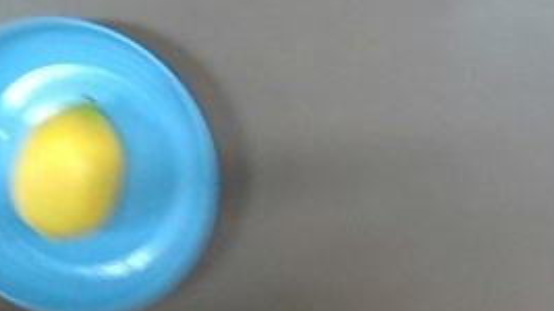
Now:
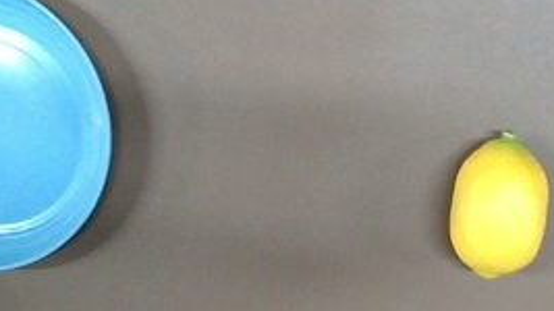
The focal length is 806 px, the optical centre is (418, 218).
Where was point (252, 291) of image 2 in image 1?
[376, 287]
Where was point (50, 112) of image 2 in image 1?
[146, 143]
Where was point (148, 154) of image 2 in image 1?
[249, 168]
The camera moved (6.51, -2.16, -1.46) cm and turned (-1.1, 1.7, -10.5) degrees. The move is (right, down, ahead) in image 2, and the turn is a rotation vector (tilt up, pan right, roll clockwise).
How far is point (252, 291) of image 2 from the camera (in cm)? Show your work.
In image 1: (376, 287)
Lens distortion: small
Corrected for the turn = (376, 287) rotated by (1.1, -1.7, 10.5) degrees = (342, 261)
Parallax in x = 342 - 252 = 90 px
Pixels from centre = 342 - 418 = -76 px
Depth = (focal length * move right - pixels from centre * move ahead) / parallax = (806 * 6.51 - (-76) * (-1.46)) / 90 = (5247.06 - 110.96) / 90 = 5136.1 / 90 = 57.1 cm
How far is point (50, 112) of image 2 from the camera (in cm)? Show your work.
In image 1: (146, 143)
Lens distortion: small
Corrected for the turn = (146, 143) rotated by (1.1, -1.7, 10.5) degrees = (138, 75)
Parallax in x = 138 - 50 = 88 px
Pixels from centre = 138 - 418 = -280 px
Depth = (focal length * move right - pixels from centre * move ahead) / parallax = (806 * 6.51 - (-280) * (-1.46)) / 88 = (5247.06 - 408.8) / 88 = 4838.26 / 88 = 55.0 cm
